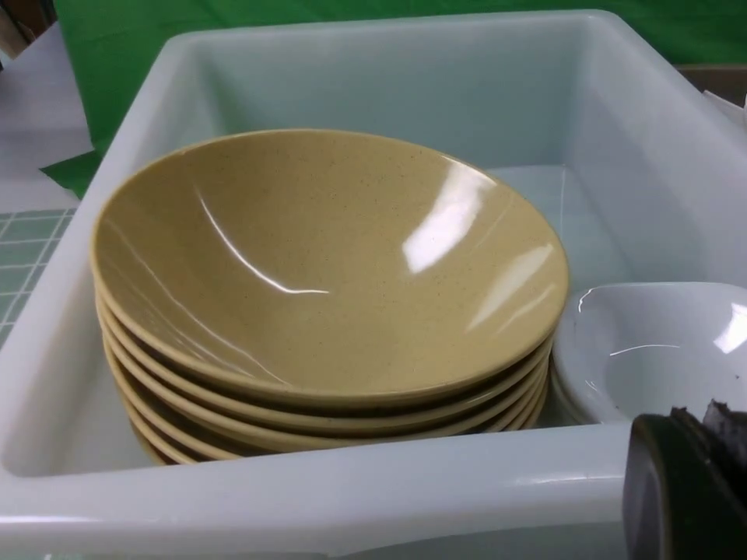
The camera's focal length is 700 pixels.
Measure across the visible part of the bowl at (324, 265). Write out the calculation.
Real span ≈ 21.2 cm
Edges: (94, 230), (561, 308)
Apparent span = √((561 - 94)² + (308 - 230)²) = 473 px
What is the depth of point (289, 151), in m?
0.410
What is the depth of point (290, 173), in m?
0.412
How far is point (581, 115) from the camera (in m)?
0.679
